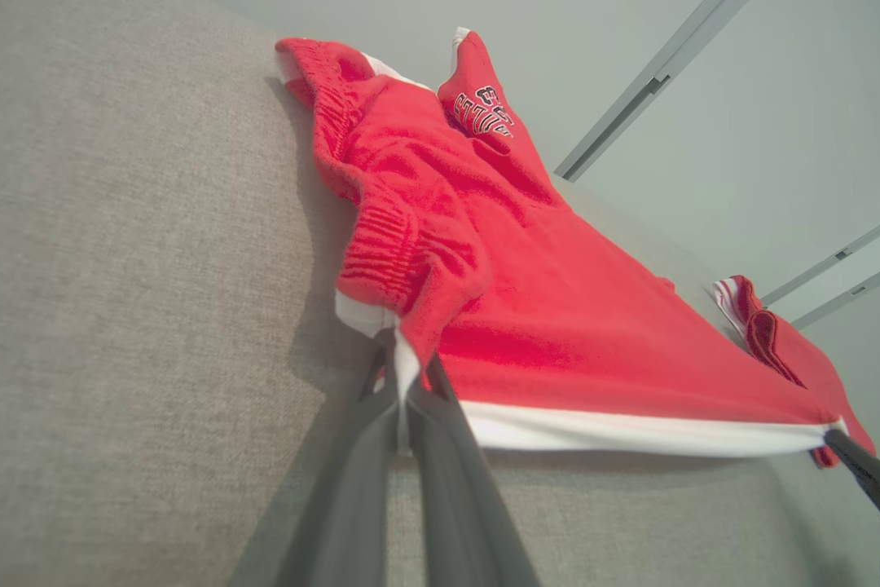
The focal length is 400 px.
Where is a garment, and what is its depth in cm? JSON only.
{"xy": [590, 365], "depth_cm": 16.9}
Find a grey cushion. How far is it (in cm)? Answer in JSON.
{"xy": [126, 359], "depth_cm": 10.2}
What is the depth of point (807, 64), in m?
0.71
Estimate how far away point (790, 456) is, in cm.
28.7
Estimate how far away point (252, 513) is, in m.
0.10
